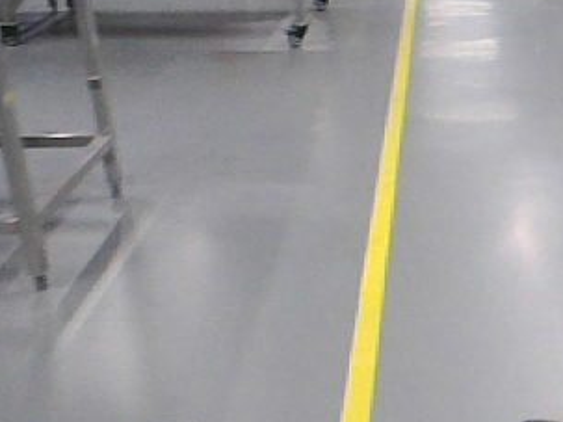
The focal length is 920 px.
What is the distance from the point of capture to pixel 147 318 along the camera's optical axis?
2.172 meters

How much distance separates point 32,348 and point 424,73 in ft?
7.450

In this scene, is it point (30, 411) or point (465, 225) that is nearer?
point (30, 411)

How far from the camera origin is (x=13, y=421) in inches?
72.66

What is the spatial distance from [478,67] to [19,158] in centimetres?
222.9

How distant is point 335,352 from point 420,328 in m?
0.209

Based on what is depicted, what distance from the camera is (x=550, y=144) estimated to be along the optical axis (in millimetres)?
3010

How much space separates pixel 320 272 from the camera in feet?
7.590

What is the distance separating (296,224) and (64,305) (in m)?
0.680

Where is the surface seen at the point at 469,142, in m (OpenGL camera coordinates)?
(0.634, 0.233, -3.077)

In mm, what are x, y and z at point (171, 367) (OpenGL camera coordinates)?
(-234, -336, -1977)

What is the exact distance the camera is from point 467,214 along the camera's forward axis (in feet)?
8.382

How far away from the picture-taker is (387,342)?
198.9cm

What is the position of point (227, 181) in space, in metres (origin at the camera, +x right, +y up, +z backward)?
(-0.167, 0.092, -2.905)

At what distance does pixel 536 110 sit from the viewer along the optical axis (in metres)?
3.324

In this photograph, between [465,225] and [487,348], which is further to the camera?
[465,225]

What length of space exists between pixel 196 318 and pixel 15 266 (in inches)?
23.61

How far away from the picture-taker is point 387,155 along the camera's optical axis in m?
3.022

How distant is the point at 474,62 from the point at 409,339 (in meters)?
2.216

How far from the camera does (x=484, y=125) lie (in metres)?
3.218
